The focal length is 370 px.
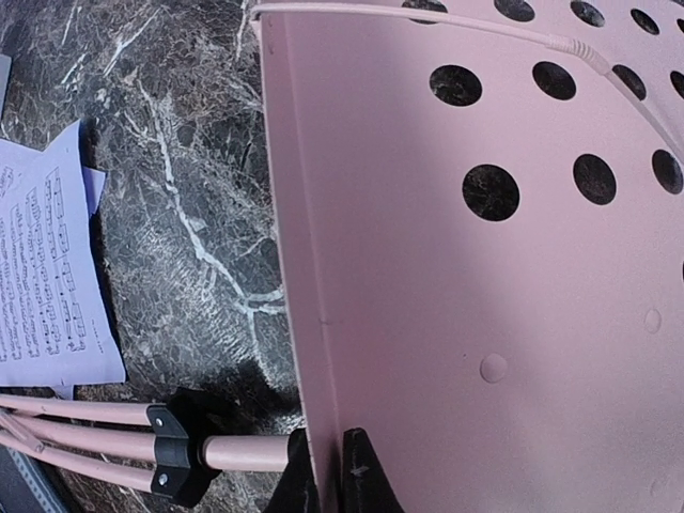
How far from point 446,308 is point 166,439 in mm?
156

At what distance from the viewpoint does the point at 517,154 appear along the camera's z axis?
10.7 cm

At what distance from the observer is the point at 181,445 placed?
6.23 inches

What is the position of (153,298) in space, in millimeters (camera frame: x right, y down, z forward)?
(-117, 27, 220)

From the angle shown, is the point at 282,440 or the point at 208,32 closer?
the point at 282,440

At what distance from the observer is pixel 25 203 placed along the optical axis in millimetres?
266

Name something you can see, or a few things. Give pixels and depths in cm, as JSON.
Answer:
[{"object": "black hub", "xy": [176, 449], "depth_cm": 15.7}]

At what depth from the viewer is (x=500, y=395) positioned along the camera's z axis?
0.095m

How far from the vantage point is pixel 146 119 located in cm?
22.0

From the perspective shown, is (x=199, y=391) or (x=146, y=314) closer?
(x=199, y=391)

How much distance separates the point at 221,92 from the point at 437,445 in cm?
21.4

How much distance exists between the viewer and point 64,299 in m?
0.245

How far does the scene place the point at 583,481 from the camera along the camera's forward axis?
0.084m

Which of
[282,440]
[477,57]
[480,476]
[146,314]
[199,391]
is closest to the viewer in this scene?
[480,476]

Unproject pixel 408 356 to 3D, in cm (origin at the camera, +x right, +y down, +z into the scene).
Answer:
(2.2, 2.8, 10.0)

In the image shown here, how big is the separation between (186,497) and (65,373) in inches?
7.46

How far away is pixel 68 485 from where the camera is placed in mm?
271

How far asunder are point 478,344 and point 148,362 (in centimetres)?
21.5
